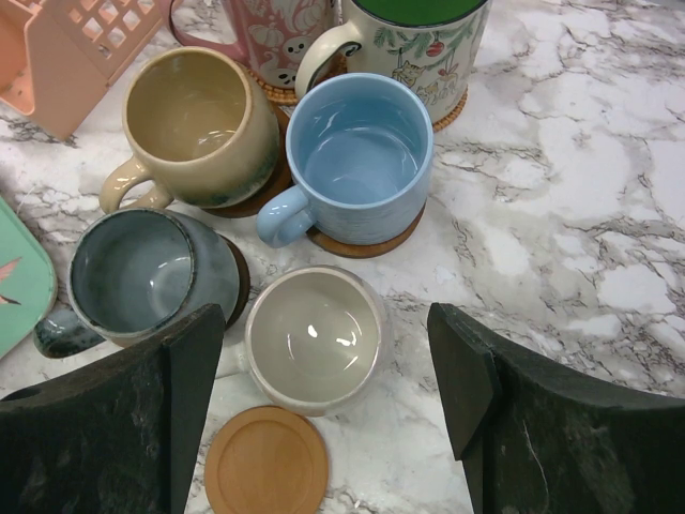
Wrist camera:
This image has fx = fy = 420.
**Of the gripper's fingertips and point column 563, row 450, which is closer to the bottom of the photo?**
Point column 563, row 450.

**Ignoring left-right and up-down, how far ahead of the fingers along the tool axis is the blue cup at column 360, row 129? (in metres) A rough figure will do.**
Around 0.21m.

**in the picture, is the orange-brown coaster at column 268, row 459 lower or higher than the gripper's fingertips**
Lower.

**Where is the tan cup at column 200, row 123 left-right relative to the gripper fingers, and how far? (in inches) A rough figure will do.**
Left: 4in.

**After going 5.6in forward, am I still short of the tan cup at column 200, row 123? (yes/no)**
Yes.

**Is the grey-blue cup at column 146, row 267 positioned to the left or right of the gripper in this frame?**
Left.

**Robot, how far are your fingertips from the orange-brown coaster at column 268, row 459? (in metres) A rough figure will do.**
Around 0.21m.

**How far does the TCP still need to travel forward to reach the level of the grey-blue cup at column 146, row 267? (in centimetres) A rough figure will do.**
Around 12cm.

